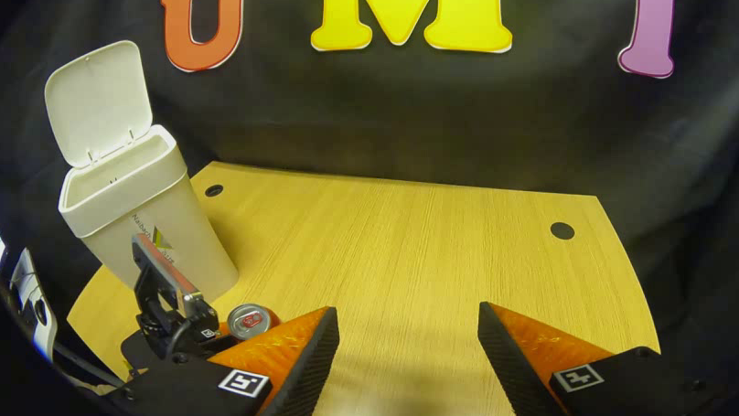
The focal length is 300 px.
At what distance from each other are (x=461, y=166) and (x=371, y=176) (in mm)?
202

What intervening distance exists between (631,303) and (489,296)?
265mm

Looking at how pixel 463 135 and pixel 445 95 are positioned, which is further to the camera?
pixel 463 135

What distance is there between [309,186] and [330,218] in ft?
0.449

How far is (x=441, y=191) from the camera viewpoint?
2.050 ft

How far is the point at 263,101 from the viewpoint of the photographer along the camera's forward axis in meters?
0.562

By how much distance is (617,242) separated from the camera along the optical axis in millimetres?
431

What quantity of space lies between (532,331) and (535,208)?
52.7 centimetres

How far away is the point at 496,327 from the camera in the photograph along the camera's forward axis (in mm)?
120

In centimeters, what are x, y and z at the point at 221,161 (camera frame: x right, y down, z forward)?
(-42.7, -13.9, 76.0)

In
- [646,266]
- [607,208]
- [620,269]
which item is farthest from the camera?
[646,266]

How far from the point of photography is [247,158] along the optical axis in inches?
27.77

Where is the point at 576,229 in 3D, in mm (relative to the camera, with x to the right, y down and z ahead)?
(408, 58, 483)

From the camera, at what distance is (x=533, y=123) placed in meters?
0.459

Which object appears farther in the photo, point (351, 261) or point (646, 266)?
point (646, 266)

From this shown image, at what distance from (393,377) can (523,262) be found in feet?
0.978

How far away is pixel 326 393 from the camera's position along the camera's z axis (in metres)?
0.305

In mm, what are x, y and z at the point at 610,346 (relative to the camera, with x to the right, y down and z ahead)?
(338, 249, 276)

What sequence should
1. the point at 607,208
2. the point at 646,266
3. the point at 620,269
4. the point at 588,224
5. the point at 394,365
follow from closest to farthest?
the point at 394,365, the point at 620,269, the point at 588,224, the point at 607,208, the point at 646,266

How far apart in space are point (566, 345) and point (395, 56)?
0.498 meters

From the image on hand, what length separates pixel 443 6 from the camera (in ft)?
1.157

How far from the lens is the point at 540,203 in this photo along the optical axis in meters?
0.559
